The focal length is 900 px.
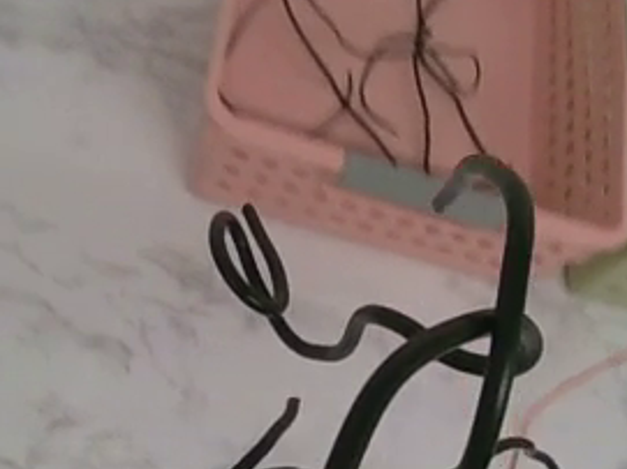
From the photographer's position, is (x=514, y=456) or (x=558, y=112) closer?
(x=514, y=456)

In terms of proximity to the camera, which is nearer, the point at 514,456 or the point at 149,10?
the point at 514,456

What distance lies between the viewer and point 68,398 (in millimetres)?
395

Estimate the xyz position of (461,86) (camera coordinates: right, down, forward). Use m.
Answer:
(0.087, -0.086, 0.547)

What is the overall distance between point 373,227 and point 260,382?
96 millimetres

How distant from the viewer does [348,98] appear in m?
0.52

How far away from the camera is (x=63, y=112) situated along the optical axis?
46.1 cm

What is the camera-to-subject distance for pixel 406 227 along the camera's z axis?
450 millimetres

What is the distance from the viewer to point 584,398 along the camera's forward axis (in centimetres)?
48.1

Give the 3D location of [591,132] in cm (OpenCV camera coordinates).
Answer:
(14.6, -5.3, 48.9)

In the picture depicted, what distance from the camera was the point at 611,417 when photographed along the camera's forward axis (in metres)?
0.48

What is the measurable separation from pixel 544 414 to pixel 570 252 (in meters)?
0.09

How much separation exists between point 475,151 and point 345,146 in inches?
3.15

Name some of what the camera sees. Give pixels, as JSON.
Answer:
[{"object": "black cable", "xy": [375, 410]}]

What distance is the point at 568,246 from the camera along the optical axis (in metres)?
0.44

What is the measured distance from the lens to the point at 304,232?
47.3 cm

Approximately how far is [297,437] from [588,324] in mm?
186

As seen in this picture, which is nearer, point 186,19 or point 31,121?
point 31,121
